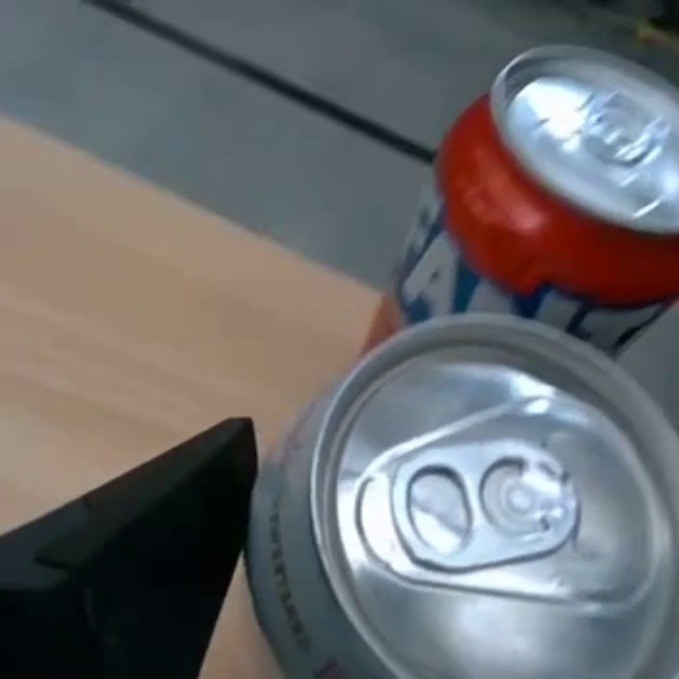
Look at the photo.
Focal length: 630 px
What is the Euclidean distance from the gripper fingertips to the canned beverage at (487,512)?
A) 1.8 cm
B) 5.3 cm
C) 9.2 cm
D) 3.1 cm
D)

